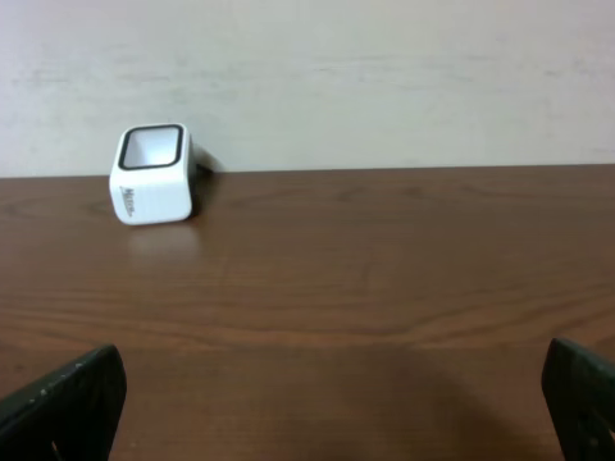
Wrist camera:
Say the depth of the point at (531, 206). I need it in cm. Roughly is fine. 48 centimeters
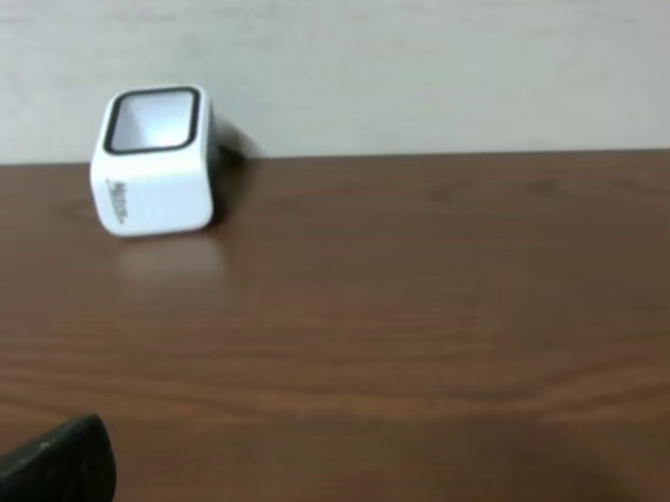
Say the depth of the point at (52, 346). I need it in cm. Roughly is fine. 41 centimeters
